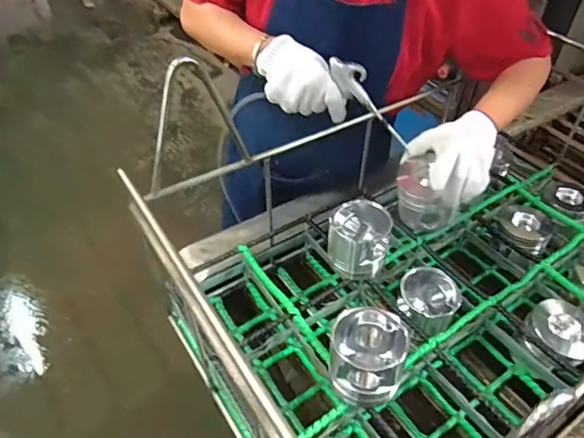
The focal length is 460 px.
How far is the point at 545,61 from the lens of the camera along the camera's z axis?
74.4 cm

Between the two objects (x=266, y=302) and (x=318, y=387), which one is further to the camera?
(x=266, y=302)

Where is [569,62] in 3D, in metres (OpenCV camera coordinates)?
(0.819, -0.461, 1.323)

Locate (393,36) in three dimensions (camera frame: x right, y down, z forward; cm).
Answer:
(16.2, -29.3, 73.1)

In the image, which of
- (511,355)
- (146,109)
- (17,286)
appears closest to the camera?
(511,355)

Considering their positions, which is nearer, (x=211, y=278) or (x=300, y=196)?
(x=211, y=278)

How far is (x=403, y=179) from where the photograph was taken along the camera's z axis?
73.7cm

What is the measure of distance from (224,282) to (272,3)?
0.474 metres

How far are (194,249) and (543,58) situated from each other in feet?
2.267

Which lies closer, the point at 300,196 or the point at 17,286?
the point at 300,196

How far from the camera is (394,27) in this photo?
723mm

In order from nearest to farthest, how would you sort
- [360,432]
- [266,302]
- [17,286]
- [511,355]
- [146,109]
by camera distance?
[360,432]
[511,355]
[266,302]
[17,286]
[146,109]

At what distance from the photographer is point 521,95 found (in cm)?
74.9

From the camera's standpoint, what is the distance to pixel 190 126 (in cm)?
254.1

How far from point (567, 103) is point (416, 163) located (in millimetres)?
807

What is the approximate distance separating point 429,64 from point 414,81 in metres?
0.038

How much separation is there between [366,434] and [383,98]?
542mm

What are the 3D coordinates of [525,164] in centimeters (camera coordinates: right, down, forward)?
(52.7, -12.4, 101.9)

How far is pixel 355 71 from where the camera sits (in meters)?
0.677

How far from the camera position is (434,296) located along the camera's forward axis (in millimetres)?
753

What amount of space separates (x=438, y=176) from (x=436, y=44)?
24.8cm

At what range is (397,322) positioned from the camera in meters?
0.572

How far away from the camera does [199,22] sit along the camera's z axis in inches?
31.05
